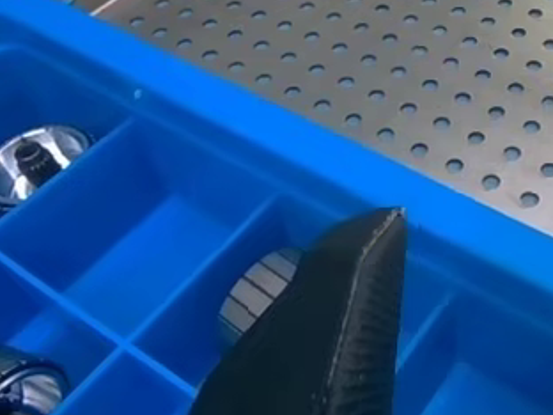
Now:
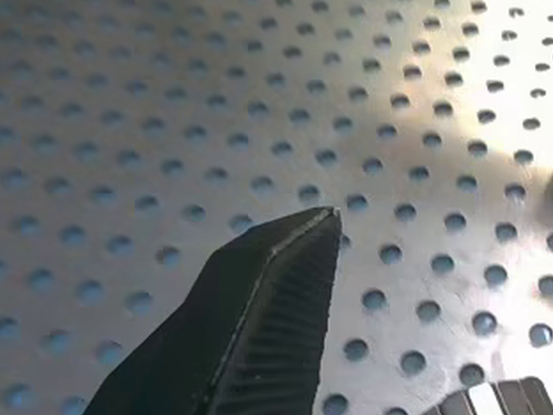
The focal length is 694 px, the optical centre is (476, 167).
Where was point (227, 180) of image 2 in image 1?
out of view
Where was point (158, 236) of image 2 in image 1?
out of view
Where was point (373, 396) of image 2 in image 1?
out of view
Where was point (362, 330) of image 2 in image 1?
out of view
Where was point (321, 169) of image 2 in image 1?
out of view
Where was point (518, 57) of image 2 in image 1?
out of view
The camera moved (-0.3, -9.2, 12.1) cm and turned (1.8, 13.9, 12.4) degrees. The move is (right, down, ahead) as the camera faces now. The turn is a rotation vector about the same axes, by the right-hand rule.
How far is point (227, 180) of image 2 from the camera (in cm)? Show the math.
In image 1: out of view, so can't triangulate
Depth ≈ 19.8 cm
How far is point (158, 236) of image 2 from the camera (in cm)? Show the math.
In image 1: out of view, so can't triangulate
Depth ≈ 18.5 cm
